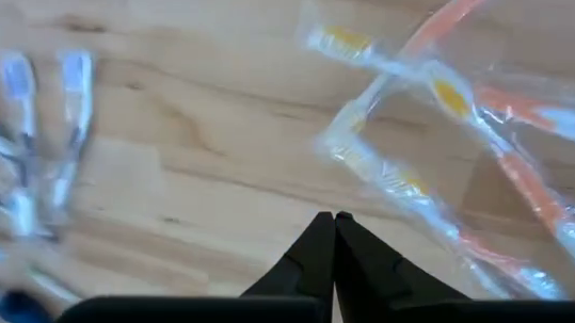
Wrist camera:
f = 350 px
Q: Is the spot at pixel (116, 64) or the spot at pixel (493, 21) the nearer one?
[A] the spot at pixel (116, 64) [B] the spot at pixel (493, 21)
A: [B]
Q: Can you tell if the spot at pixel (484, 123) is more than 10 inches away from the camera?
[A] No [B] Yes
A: [A]
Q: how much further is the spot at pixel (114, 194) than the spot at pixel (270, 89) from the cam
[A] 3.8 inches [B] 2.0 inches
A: [A]
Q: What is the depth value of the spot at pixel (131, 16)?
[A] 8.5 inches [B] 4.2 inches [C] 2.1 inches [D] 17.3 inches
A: [A]
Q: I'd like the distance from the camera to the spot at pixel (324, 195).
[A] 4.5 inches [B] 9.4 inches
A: [B]
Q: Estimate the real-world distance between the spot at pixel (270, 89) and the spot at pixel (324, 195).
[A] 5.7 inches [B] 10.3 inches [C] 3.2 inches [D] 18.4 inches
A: [C]
